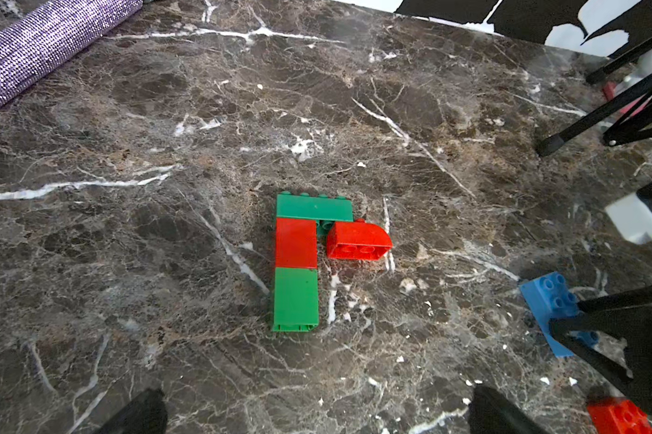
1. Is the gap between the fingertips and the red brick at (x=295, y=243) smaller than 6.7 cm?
no
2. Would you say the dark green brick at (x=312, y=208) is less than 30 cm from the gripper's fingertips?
yes
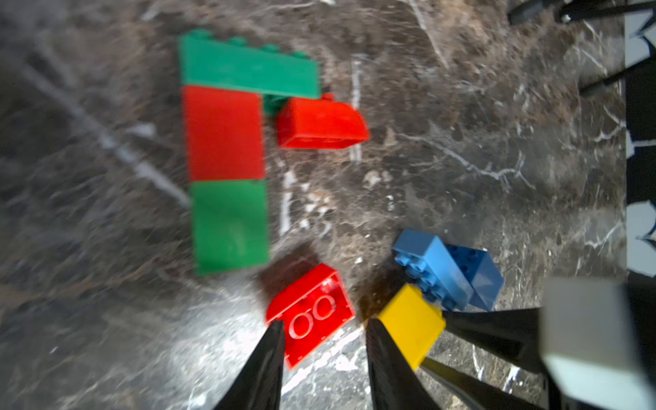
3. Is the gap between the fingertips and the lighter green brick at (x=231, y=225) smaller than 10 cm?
yes
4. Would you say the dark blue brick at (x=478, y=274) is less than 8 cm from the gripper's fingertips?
no
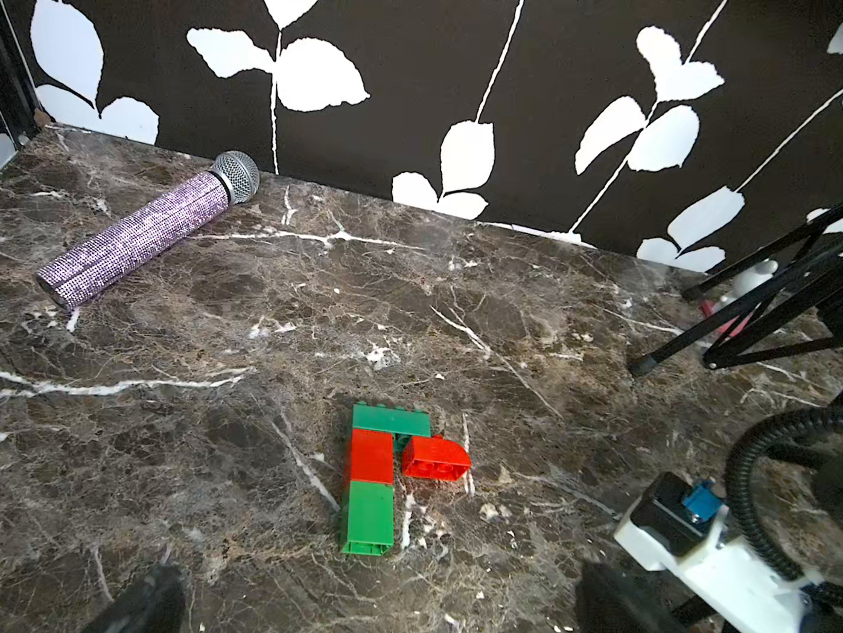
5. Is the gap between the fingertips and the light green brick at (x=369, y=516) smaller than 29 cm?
yes
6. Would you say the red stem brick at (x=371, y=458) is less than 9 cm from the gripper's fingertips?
no
